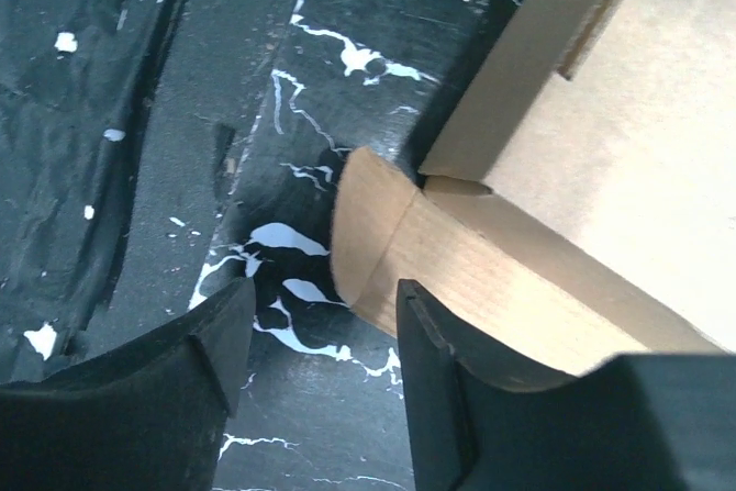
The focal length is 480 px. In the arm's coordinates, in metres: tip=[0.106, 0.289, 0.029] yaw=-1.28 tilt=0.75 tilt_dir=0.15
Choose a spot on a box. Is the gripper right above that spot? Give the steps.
Box: at (603, 227)
Going straight down, the gripper lands at: (317, 277)
Gap right in the picture ≈ 0.065 m
Gap up in the picture ≈ 0.023 m
Picture right, in the arm's axes = (cos(yaw), sin(yaw)) = (cos(-1.28), sin(-1.28)) = (0.287, -0.958)
Picture up, in the arm's axes = (-sin(yaw), cos(yaw)) = (0.958, 0.287)
Move = gap right × picture right + gap up × picture up = 0.065 × (0.287, -0.958) + 0.023 × (0.958, 0.287) = (0.041, -0.056) m
New position = tip + move = (0.106, 0.289) + (0.041, -0.056) = (0.147, 0.233) m
Distance to move = √(0.041² + (-0.056)²) = 0.069 m
Lined up (within 0.02 m)? 0.069 ≥ 0.02, so no
